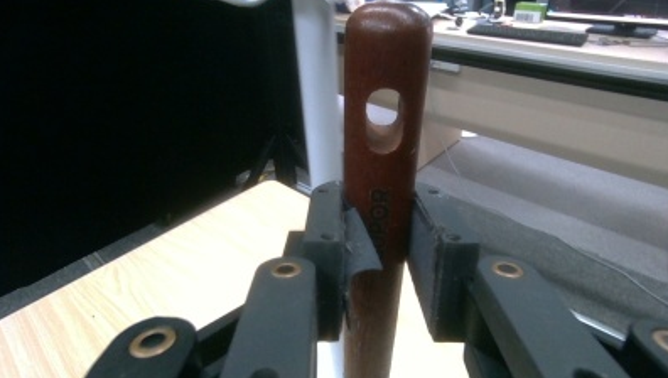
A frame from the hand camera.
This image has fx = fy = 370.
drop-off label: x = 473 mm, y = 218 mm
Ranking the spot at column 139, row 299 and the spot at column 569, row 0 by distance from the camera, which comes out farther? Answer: The spot at column 569, row 0 is further away.
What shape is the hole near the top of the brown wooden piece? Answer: An oval.
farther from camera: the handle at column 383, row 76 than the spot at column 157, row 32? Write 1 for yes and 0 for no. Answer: 0
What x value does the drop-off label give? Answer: 473 mm
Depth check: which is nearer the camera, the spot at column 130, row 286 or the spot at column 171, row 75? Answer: the spot at column 130, row 286
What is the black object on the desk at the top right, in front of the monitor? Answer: A keyboard.
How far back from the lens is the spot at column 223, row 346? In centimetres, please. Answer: It's 6.8 centimeters away.
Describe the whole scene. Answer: A dark gripper holds a reddish-brown wooden handle upright above a light wood tabletop. Behind it are a white pole, a dark area on the left, and a desk with computer equipment on the right. The floor in the background is grey.
